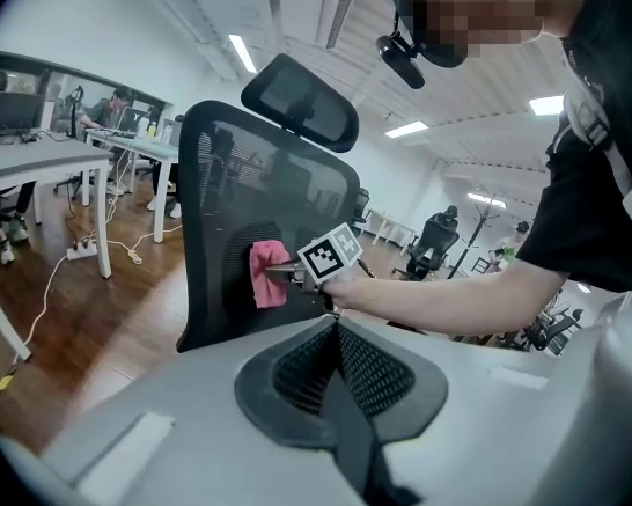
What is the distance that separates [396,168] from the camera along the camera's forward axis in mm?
3639

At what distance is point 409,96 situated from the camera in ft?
6.47

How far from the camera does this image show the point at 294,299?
46.5 cm

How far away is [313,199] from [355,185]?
0.545 feet

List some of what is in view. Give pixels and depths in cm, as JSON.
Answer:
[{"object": "backrest", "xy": [262, 198], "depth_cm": 34.0}, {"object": "headrest", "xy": [303, 101], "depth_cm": 31.6}, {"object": "cloth", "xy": [263, 292], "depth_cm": 36.3}]

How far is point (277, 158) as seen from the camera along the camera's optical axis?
1.117ft

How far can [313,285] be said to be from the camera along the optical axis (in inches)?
11.72

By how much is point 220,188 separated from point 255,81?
22.0 cm

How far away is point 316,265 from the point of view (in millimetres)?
280

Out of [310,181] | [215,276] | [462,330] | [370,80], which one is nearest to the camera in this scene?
[462,330]

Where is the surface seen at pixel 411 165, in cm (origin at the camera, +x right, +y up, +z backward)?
(230.0, 212.5, -357.1)

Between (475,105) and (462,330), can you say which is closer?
(462,330)

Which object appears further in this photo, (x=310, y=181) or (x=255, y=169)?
(x=310, y=181)

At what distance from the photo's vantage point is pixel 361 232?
438.0cm

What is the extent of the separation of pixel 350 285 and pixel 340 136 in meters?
0.39

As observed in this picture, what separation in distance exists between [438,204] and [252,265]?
4956mm

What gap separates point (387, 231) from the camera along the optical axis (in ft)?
14.24

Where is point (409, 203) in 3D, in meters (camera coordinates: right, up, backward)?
(2.351, 1.243, -3.957)
